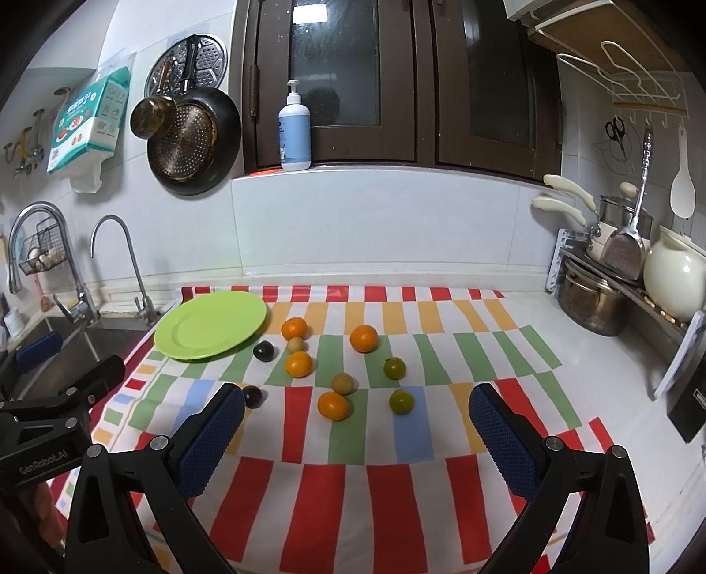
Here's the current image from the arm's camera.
**Question:** At what distance from the camera does the striped cloth @ 353,485 appear in inches?
**Answer:** 8.4

**Question:** distance from the striped cloth @ 353,485 to the desk @ 586,353 in inches?
**Answer:** 17.5

**Question:** Guess how far the desk @ 586,353 is from the lens. Measure in inches.
**Answer:** 13.8

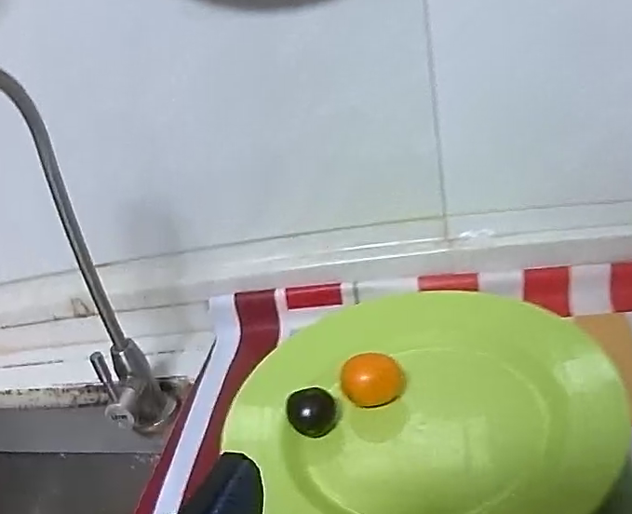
**Question:** At what distance from the camera does the spot at pixel 15,251 appear in inches?
**Answer:** 18.0

**Question:** distance from the green plate @ 468,513 to the dark round fruit @ 312,411 in inches?
**Answer:** 4.0

**Question:** Guess how far the dark round fruit @ 312,411 is from the lens. Measure in inches.
**Answer:** 11.8

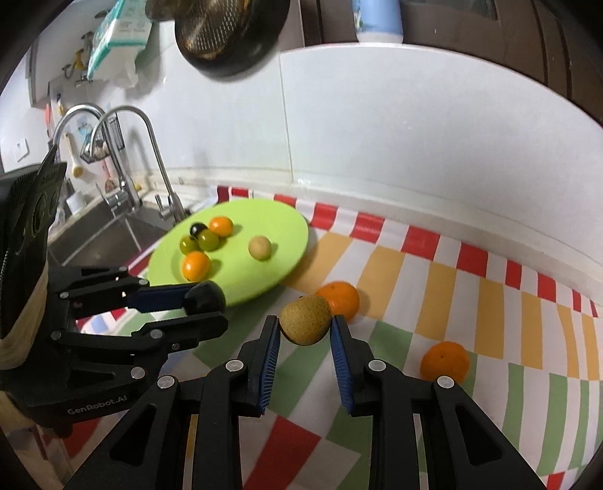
**Question:** At what distance from the camera does the spot at pixel 268,146 appear in inches?
**Answer:** 12.8

**Question:** distance from the spot at pixel 399,262 to the brown kiwi @ 306,319 in inches?
**Answer:** 7.3

**Question:** Guess how far the brown kiwi @ 306,319 is from the lens. Measure in inches.
**Answer:** 4.3

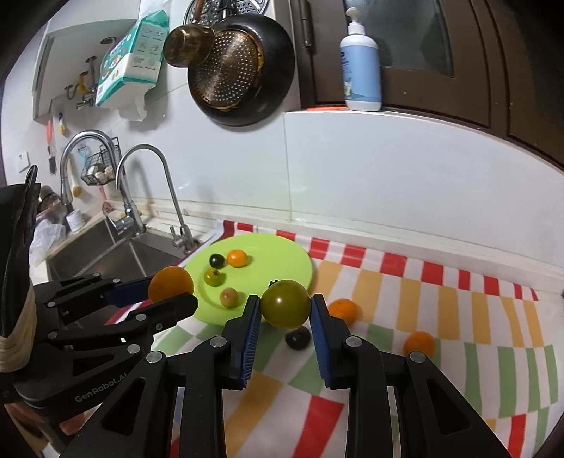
**Question:** At what distance from the camera does the green tomato @ 286,308 appear in inches?
**Answer:** 4.3

**Question:** distance from the sink @ 106,254 to the brownish fruit @ 229,297 in inches?
**Answer:** 20.2

**Question:** Guess how far the dark plum @ 298,338 is from the lens. Measure in inches.
**Answer:** 9.0

